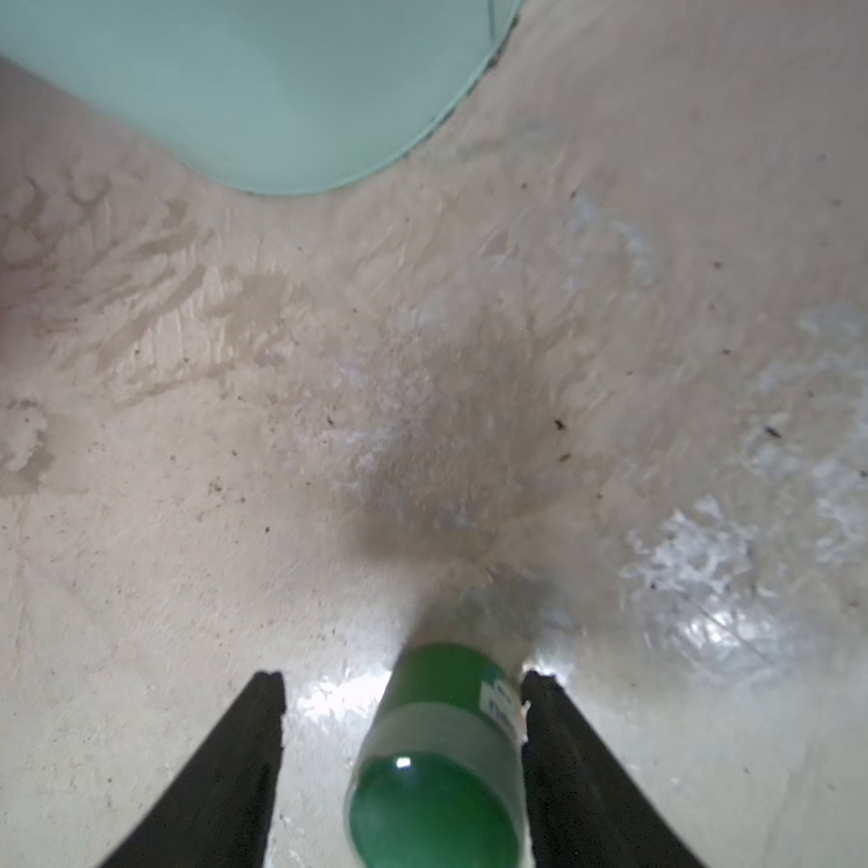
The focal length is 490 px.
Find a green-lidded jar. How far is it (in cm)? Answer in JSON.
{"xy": [435, 797], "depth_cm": 8.5}
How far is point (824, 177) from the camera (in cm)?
9.0
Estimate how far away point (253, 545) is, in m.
0.129
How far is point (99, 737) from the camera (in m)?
0.151
